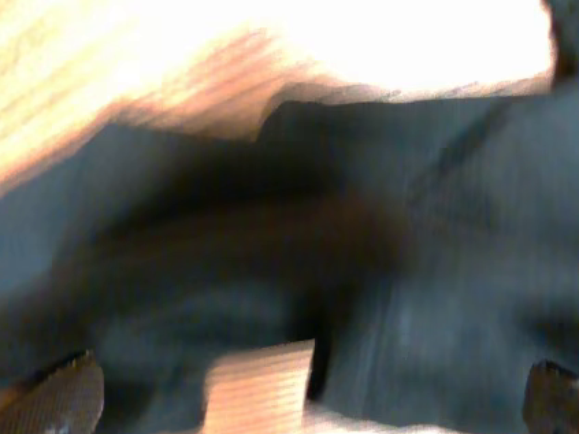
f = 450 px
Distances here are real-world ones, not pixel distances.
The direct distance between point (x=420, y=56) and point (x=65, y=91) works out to 12 centimetres.
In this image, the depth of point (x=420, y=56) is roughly 14 centimetres.
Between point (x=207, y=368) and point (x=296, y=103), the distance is 10 centimetres.
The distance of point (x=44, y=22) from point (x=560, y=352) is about 21 centimetres.
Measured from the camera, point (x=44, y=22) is 15 centimetres away.
